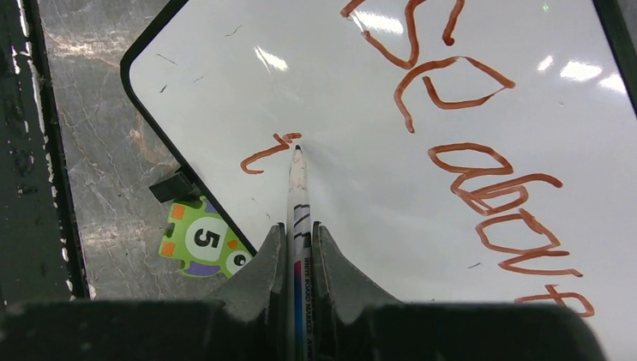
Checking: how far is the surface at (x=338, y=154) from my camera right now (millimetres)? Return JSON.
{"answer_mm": 187}
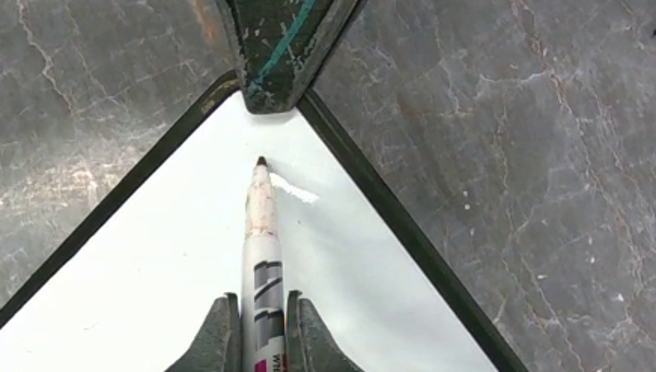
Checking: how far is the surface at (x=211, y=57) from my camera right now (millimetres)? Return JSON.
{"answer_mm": 344}
